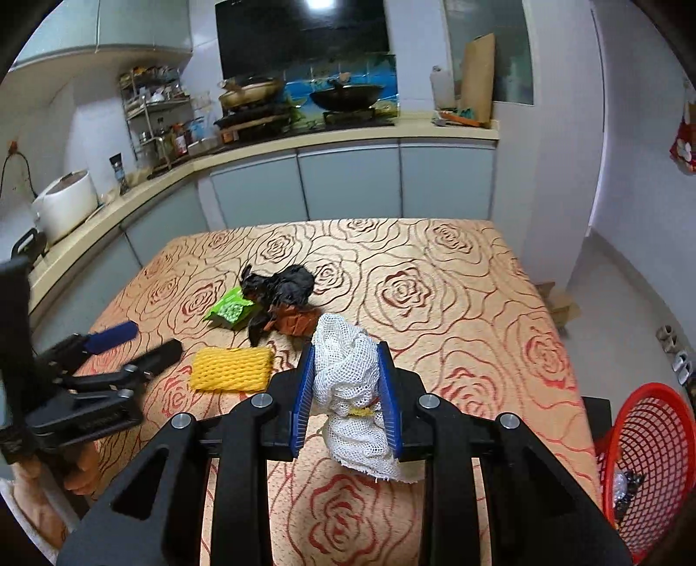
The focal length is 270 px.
Measured from the camera, the spot at [266, 128] is 0.941 metres away.
The z-distance from the camera to the spot at [503, 423] is 0.062 metres.
As the crow flies, the spot at [530, 267] to the spot at [126, 314] is 1.139 metres.
